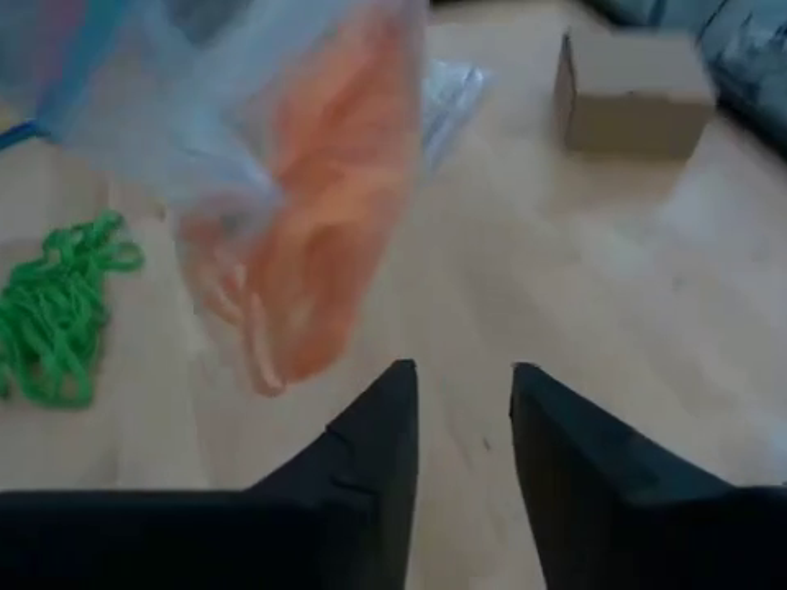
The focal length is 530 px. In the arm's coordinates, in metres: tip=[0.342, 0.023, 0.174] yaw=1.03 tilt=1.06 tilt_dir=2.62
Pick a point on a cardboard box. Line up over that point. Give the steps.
Cardboard box: at (635, 97)
Spot straight below the gripper: (446, 585)
Error right in the picture ≈ 0.154 m
Error up in the picture ≈ 0.314 m
Picture right, in the arm's axes = (cos(yaw), sin(yaw)) = (cos(1.03), sin(1.03)) = (0.515, 0.857)
Picture up, in the arm's axes = (-sin(yaw), cos(yaw)) = (-0.857, 0.515)
Move = error right × picture right + error up × picture up = 0.154 × (0.515, 0.857) + 0.314 × (-0.857, 0.515) = (-0.190, 0.294) m
Target = tip + move = (0.342, 0.023) + (-0.190, 0.294) = (0.152, 0.317) m
Distance to move = √((-0.190)² + 0.294²) = 0.350 m
Already lined up (within 0.02 m)? 0.350 ≥ 0.02, so no
